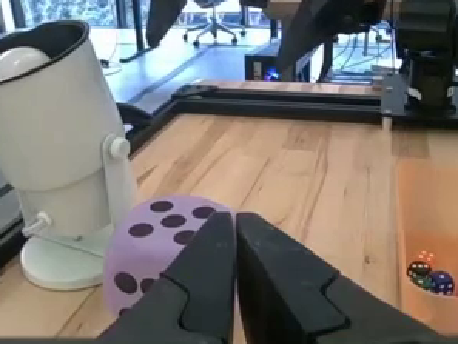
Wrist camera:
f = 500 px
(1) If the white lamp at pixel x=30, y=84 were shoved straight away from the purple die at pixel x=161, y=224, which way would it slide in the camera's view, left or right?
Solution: left
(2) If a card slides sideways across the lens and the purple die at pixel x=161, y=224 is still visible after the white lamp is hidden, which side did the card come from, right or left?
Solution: left
